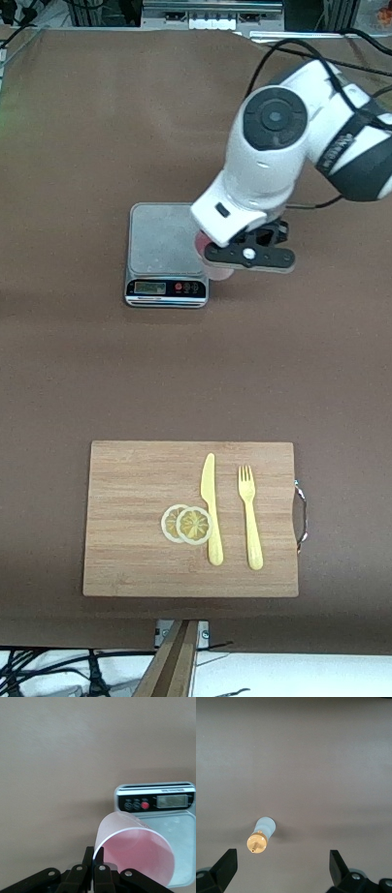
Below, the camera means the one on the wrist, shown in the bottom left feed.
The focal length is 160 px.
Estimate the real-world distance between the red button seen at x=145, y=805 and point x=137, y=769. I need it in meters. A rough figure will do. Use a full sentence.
Taking depth into account, the red button seen at x=145, y=805 and point x=137, y=769 are 0.07 m apart.

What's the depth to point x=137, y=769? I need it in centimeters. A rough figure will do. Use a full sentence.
Measured from the camera, point x=137, y=769 is 28 cm away.

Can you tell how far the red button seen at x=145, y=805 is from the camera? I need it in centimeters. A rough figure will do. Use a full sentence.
From where the picture was taken, the red button seen at x=145, y=805 is about 27 cm away.

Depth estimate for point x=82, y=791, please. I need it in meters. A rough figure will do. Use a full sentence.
From where the picture was taken, point x=82, y=791 is about 0.29 m away.

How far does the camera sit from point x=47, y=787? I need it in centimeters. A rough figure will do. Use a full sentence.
The depth of point x=47, y=787 is 28 cm.

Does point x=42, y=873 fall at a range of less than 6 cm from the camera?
no

